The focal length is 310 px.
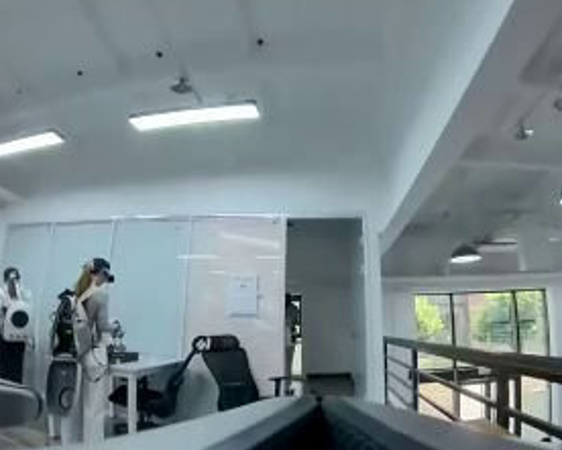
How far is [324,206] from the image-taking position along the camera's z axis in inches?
132.87

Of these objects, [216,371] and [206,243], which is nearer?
[216,371]

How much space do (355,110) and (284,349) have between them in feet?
9.13

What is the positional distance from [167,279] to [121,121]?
2.05 metres

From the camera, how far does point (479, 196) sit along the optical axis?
15.176 ft

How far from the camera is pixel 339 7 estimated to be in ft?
7.54

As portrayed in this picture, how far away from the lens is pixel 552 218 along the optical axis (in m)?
4.56

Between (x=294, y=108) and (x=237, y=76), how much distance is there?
763 millimetres

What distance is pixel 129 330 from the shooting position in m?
3.20

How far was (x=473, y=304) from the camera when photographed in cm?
562.6

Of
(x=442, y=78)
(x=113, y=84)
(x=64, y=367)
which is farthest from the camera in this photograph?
(x=113, y=84)

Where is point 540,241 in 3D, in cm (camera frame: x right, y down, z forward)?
(447.3, 23.1, 416.9)

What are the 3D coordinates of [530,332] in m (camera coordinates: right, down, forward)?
(5.547, 2.403, 5.241)

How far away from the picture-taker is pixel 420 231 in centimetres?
566.5

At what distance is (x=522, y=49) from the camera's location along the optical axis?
34.57 inches

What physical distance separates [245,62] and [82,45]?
173.8 cm

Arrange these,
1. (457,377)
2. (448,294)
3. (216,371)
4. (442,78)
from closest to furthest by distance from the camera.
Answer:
(442,78) → (216,371) → (457,377) → (448,294)

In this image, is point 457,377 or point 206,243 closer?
point 206,243

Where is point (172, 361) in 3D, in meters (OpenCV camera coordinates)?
(-1.081, 1.301, 2.761)

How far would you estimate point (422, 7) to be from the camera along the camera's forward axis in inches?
66.43

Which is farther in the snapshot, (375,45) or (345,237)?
(345,237)

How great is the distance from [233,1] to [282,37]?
55.6 cm

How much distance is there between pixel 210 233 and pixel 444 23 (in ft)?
9.63
